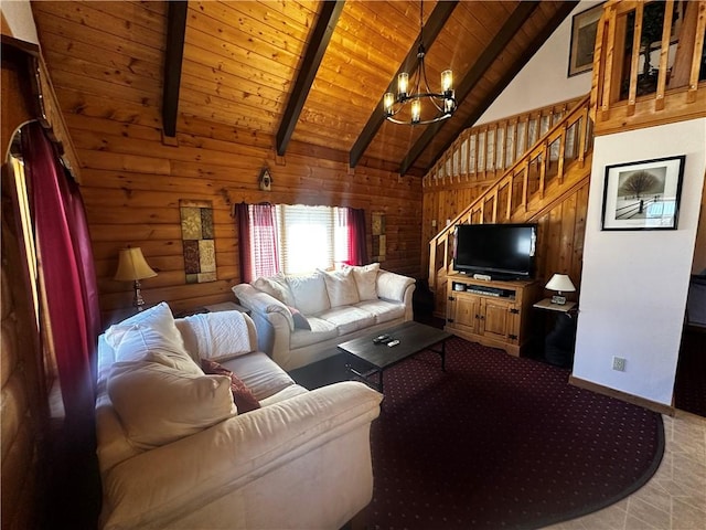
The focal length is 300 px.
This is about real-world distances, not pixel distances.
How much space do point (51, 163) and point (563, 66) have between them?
5.95m

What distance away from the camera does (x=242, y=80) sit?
3.11 m

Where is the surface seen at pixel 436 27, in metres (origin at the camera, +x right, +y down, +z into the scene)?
(0.93, -2.66, 3.30)

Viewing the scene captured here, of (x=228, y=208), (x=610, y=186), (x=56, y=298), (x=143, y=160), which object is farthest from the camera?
(x=228, y=208)

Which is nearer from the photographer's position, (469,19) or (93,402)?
(93,402)

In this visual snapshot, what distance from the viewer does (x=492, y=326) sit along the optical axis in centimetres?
357

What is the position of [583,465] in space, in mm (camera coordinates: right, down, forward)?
(1432, 1247, 1841)

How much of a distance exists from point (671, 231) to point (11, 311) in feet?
12.5

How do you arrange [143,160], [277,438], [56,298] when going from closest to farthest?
[277,438] → [56,298] → [143,160]

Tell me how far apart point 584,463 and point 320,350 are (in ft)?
7.17

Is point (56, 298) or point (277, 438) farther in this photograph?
point (56, 298)

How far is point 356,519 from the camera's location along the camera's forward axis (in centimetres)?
142

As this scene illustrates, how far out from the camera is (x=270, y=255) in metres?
3.88

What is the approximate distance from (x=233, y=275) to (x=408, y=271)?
3.56 m

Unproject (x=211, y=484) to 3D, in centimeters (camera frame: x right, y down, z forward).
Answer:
(-46, 72, 97)

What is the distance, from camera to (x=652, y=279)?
230 cm

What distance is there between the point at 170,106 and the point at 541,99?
5091mm

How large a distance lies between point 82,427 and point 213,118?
3.06 m

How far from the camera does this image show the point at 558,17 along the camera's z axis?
4.26 metres

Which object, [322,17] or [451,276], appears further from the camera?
[451,276]

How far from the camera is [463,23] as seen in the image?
371 centimetres

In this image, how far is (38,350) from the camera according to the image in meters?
1.22

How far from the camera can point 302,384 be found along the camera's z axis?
274 centimetres
